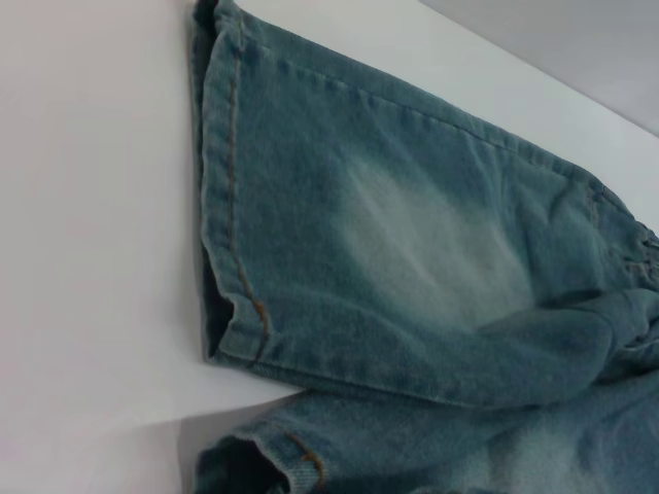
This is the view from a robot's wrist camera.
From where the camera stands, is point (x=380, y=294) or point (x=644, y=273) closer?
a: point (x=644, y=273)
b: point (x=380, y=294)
b
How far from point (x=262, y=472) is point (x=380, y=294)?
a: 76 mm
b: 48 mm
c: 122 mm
c
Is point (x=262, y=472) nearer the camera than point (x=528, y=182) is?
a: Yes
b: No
a
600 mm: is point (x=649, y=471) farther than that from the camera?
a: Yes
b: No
b
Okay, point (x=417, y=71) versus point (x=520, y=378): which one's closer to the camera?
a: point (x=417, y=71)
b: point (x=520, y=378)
b
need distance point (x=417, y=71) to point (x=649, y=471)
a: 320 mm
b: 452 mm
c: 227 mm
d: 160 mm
a
